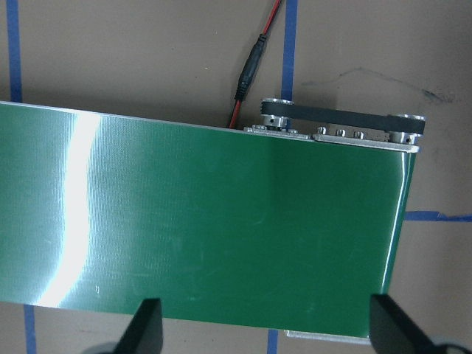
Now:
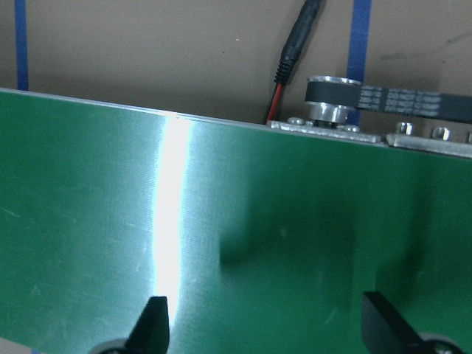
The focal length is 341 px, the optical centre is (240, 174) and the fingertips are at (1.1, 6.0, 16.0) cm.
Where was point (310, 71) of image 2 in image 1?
[257, 92]
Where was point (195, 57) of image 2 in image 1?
[174, 80]
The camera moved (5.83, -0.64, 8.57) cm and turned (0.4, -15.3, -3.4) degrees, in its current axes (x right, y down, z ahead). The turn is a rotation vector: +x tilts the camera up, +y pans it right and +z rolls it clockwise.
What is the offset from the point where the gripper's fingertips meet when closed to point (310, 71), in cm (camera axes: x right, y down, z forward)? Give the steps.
In image 1: (257, 92)
Lens distortion: small
With the camera's turn undone = (257, 92) rotated by (-0.4, 15.3, 3.4) degrees = (357, 94)
Shift in x = 357 - 310 = 47 px
Pixels from centre = 357 - 240 = 117 px
Depth = (focal length * move right - pixels from centre * move ahead) / shift = (341 * 5.83 - 117 * 8.57) / 47 = (1988.03 - 1002.69) / 47 = 985.34 / 47 = 21.0 cm
Right of the camera = (x - centre x) * depth / focal length = (310 - 240) * 21.0 / 341 = 4.3 cm
Down from the camera = (y - centre y) * depth / focal length = (71 - 174) * 21.0 / 341 = -6.3 cm
Offset = (right, down, depth) - fingertips = (4.3, -6.3, 21.0) - (1.1, 6.0, 16.0) = (3.2, -12.3, 5.0) cm
Would the fingertips close on that exact spot? no
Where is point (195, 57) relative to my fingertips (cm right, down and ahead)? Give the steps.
In image 1: (174, 80)
Lens distortion: small
With the camera's turn undone = (174, 80) rotated by (-0.4, 15.3, 3.4) degrees = (271, 83)
Shift in x = 271 - 195 = 76 px
Pixels from centre = 271 - 240 = 31 px
Depth = (focal length * move right - pixels from centre * move ahead) / shift = (341 * 5.83 - 31 * 8.57) / 76 = (1988.03 - 265.67) / 76 = 1722.36 / 76 = 22.7 cm
Right of the camera = (x - centre x) * depth / focal length = (195 - 240) * 22.7 / 341 = -3.0 cm
Down from the camera = (y - centre y) * depth / focal length = (57 - 174) * 22.7 / 341 = -7.8 cm
Offset = (right, down, depth) - fingertips = (-3.0, -7.8, 22.7) - (1.1, 6.0, 16.0) = (-4.1, -13.8, 6.7) cm
Would the fingertips close on that exact spot? no
